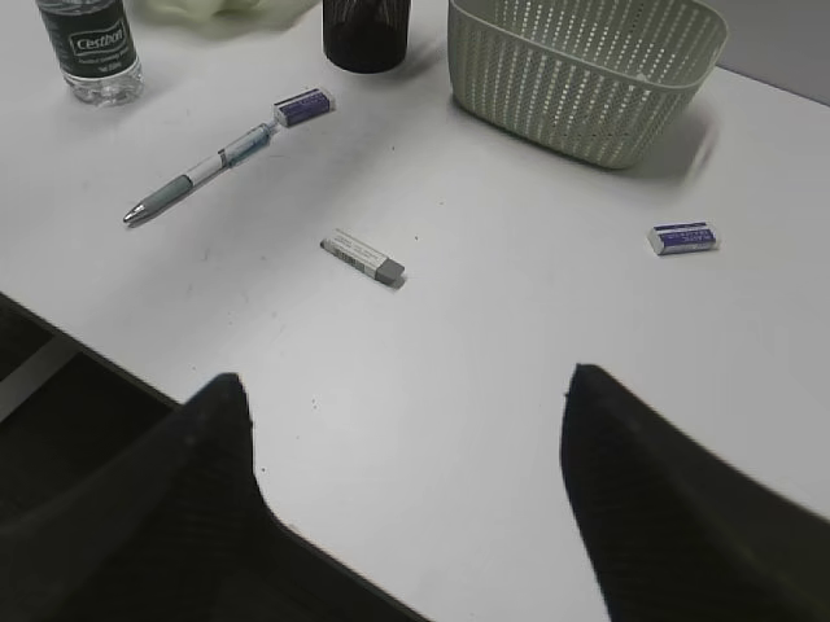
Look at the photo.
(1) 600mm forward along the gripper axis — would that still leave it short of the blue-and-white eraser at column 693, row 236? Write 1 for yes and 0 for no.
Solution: 0
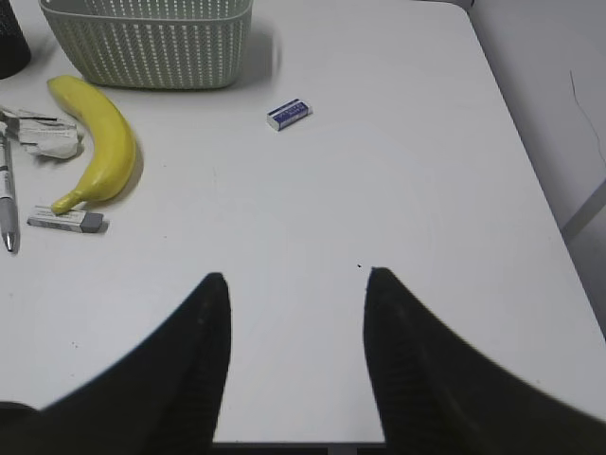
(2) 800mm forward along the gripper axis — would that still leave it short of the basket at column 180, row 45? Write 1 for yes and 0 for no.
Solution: 0
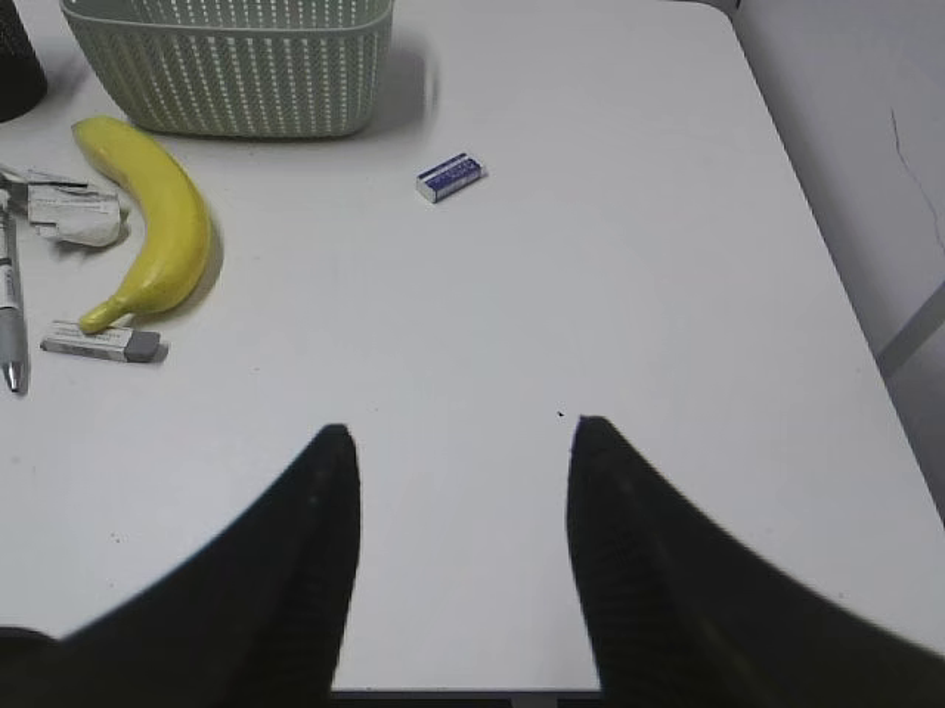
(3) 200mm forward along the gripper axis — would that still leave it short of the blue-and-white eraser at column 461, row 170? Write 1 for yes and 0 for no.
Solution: 1
